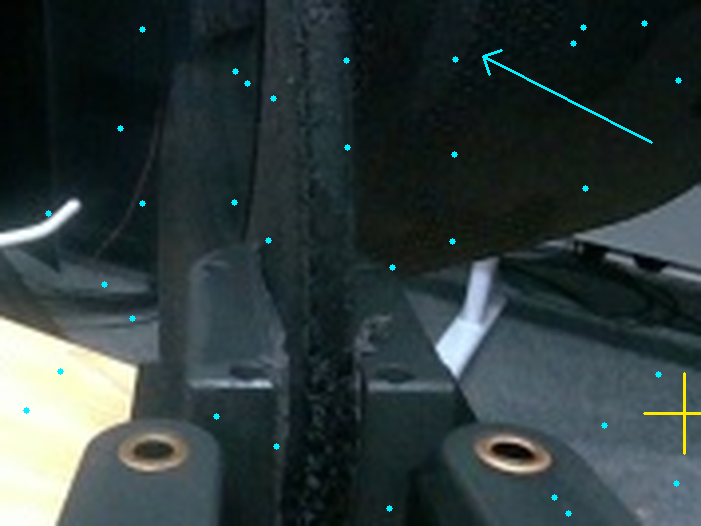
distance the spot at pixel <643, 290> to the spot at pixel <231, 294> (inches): 80
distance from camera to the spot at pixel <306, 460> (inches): 3
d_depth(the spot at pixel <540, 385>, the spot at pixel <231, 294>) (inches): 61
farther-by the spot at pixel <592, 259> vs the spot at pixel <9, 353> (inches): 58
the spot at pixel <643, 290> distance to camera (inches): 79
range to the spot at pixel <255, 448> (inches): 3
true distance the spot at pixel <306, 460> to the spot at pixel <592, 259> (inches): 79
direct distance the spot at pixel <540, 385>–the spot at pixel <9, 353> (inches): 50
